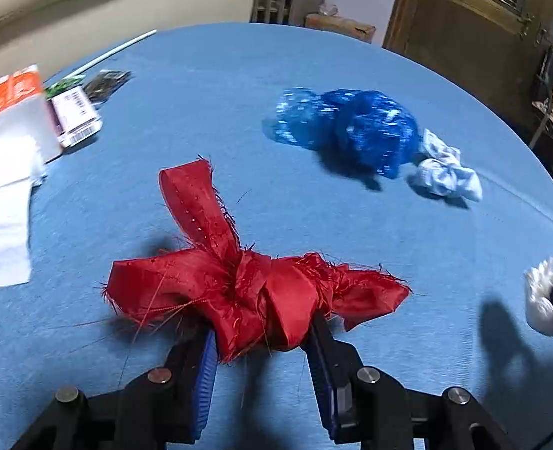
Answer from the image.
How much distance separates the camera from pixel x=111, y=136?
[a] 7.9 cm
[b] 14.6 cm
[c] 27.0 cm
c

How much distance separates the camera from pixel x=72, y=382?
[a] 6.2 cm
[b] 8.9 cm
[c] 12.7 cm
c

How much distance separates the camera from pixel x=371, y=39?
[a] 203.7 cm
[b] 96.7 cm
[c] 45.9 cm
a

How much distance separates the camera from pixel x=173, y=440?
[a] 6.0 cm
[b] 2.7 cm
a

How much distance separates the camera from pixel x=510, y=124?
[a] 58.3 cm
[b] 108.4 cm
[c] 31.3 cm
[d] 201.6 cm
d

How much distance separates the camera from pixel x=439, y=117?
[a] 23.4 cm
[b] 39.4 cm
b

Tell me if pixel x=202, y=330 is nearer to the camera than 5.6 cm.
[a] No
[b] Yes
a

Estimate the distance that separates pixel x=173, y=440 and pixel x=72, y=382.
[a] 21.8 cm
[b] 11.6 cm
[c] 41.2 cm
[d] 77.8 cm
b

